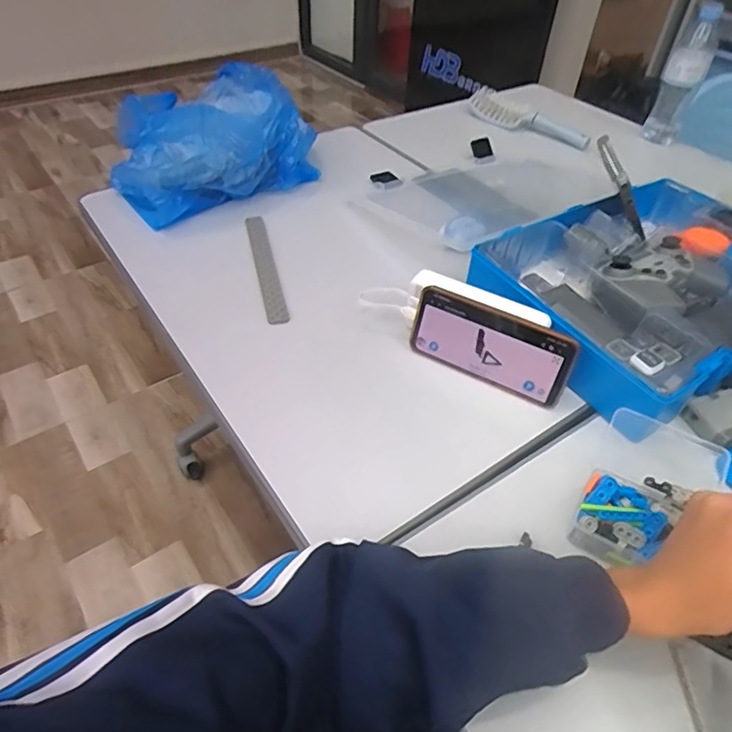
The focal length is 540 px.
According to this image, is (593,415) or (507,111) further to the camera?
(507,111)

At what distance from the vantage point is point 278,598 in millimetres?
360

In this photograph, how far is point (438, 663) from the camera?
319 millimetres

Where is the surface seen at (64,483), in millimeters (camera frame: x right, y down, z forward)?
(-622, 243, 1119)

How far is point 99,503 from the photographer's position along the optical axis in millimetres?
1111

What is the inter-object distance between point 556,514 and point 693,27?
89.4cm

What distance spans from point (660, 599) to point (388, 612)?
0.165m

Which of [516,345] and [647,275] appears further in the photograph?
[647,275]

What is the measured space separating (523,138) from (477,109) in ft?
0.352

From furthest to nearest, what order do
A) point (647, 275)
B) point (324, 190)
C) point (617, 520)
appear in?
point (324, 190) > point (647, 275) > point (617, 520)

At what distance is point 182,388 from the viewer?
4.363 ft

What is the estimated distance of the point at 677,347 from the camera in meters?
0.512

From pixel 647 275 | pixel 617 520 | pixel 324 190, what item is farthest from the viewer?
pixel 324 190

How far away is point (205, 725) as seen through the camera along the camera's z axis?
0.879ft

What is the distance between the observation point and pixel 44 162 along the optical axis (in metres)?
2.049

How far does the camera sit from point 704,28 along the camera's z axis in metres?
0.889

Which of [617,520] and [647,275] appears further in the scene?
[647,275]

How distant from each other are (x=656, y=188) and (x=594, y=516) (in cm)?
55.1

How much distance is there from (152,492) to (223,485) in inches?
5.68

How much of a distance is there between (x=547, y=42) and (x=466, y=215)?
5.073ft

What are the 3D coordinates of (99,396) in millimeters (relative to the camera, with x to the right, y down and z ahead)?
(-628, 71, 1279)

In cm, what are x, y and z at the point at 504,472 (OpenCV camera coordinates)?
(12.3, 9.5, 48.4)

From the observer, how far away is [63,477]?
3.691 feet
